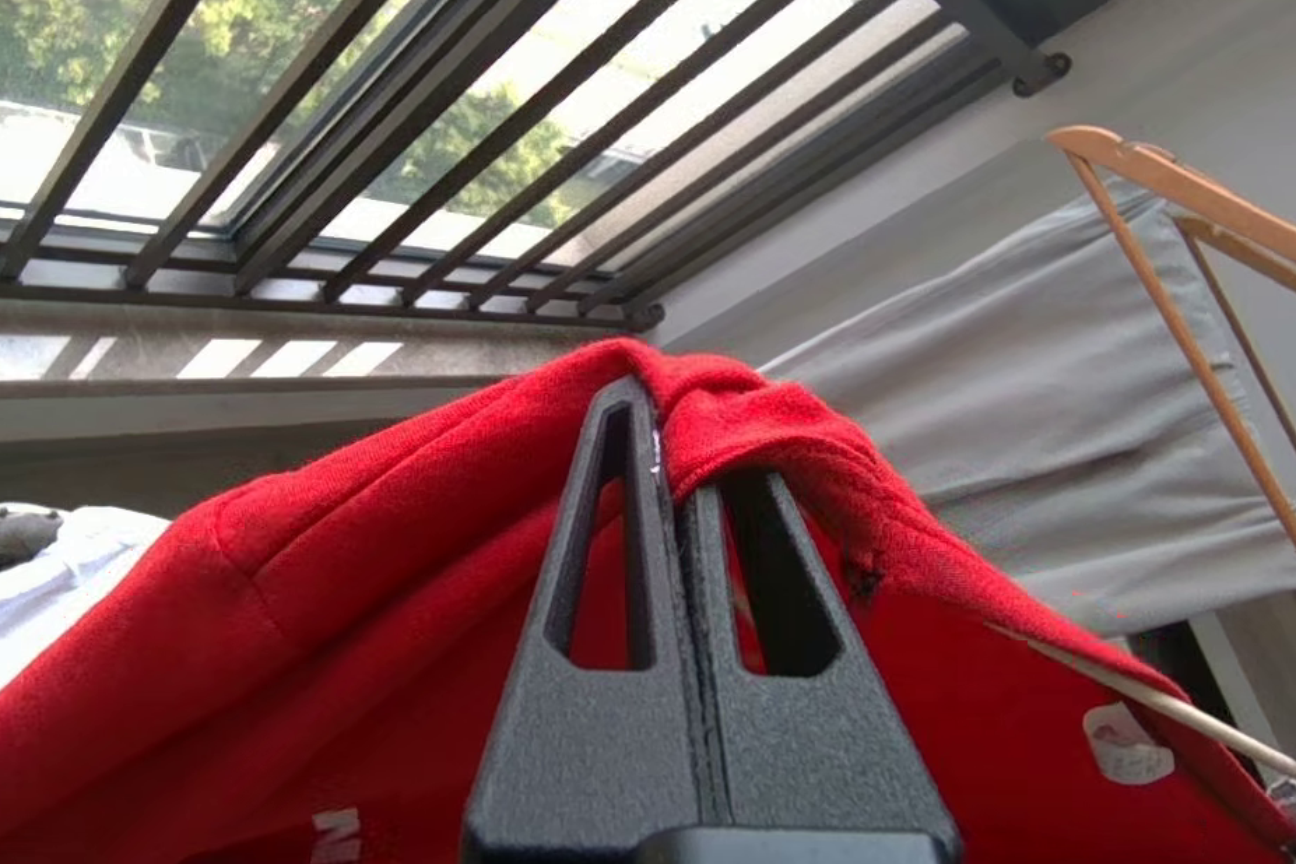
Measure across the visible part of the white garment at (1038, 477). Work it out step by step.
Physical span ≈ 36.9 cm
Edges: (927, 283), (1128, 632)
Span in pixels = sqrt((1128 - 927)^2 + (632 - 283)^2) = 403 px
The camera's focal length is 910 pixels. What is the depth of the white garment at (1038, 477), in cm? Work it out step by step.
Depth = focal length * physical span / span in pixels = 910 * 36.9 / 403 = 83.3 cm
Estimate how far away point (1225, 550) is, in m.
0.736
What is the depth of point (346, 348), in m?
1.275
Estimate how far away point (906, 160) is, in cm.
136.1
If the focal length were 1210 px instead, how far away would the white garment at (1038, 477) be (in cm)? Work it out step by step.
Depth = focal length * physical span / span in pixels = 1210 * 36.9 / 403 = 110.8 cm
